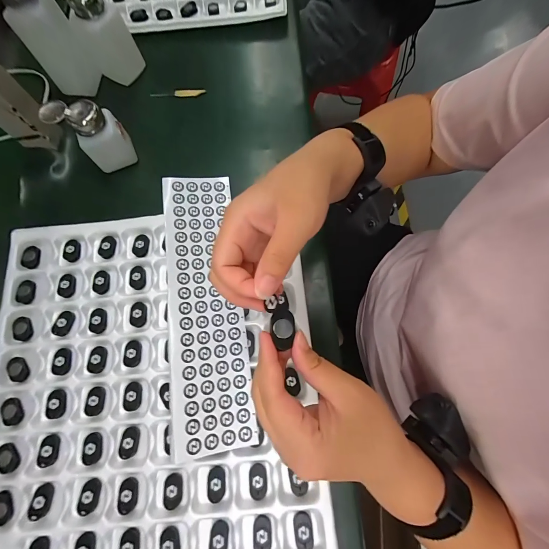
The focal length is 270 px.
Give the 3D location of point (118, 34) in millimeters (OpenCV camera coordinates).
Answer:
(-215, -331, 378)

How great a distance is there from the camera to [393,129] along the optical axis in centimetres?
29.5

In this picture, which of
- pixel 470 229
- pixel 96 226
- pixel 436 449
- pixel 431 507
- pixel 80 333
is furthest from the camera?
pixel 96 226

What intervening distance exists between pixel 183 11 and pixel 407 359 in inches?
24.40

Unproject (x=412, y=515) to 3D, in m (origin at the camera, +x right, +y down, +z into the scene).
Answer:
(0.100, 0.174, 0.199)

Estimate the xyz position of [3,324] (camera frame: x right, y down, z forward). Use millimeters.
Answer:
(-310, 57, 314)

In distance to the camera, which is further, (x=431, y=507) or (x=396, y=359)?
(x=396, y=359)

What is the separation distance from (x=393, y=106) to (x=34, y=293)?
0.47m

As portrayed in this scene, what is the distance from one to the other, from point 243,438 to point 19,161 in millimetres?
528

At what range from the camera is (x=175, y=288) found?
0.975ft

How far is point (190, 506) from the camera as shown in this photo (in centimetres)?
26.3

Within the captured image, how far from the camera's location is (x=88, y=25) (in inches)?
13.99

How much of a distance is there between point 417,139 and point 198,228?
26.3 cm

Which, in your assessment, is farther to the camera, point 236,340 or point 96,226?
point 96,226

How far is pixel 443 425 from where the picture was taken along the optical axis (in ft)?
0.72

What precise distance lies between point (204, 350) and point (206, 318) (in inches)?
1.33

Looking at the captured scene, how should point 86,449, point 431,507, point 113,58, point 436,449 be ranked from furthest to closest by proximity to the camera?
point 113,58, point 86,449, point 436,449, point 431,507

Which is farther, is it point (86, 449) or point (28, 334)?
point (28, 334)

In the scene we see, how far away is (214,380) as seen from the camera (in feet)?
0.93

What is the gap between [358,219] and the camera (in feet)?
0.82

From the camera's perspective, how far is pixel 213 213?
0.34 m

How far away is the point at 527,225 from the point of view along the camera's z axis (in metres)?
0.21

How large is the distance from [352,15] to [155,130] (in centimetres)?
54.9
